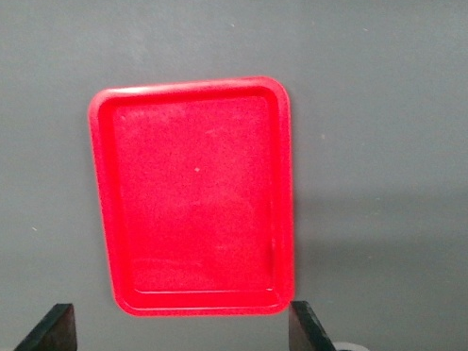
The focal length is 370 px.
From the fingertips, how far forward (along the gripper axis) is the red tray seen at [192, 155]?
0.359 metres

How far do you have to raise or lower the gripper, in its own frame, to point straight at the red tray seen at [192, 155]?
0.077 metres up

